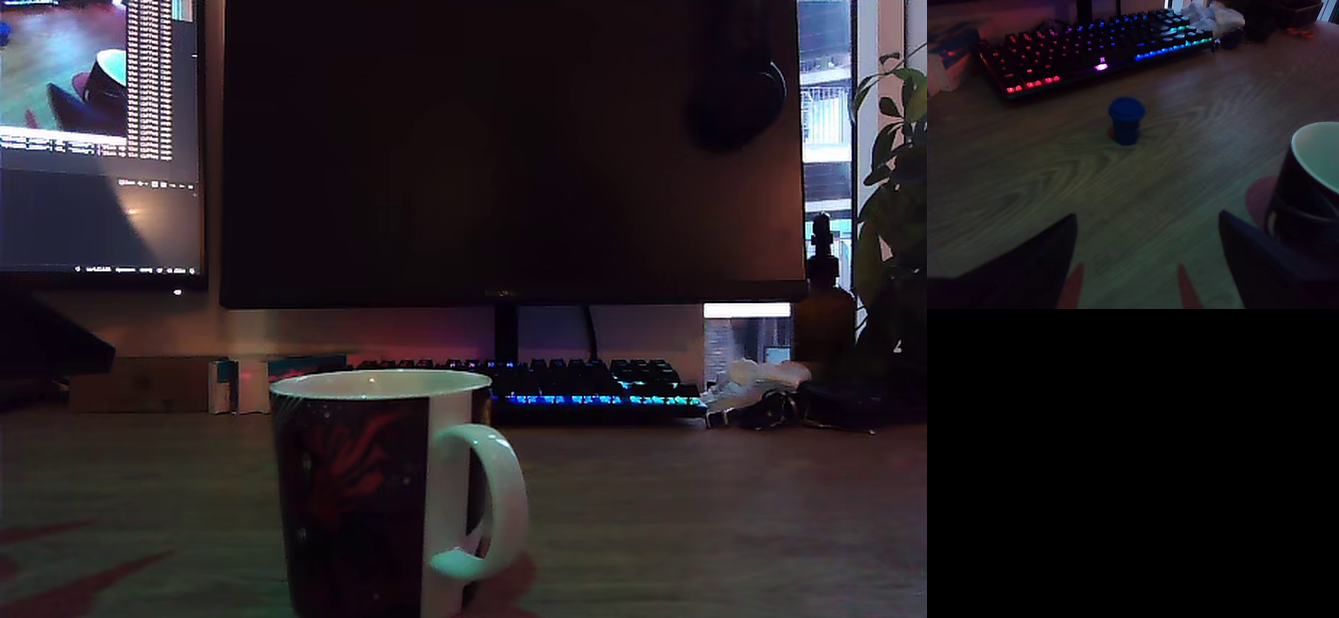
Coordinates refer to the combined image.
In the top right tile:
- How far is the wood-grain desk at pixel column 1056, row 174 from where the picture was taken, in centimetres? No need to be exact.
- That's 27 centimetres.
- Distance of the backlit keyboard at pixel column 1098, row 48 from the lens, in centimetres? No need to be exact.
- 41 centimetres from the camera.
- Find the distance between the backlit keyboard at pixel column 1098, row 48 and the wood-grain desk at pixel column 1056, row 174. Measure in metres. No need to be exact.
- They're about 0.22 metres apart.
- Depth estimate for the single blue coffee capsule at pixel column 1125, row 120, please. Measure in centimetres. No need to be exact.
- I'd estimate 28 centimetres.
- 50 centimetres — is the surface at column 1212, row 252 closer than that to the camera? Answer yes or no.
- Yes
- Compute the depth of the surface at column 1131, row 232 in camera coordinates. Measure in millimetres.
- Approximately 226 millimetres.
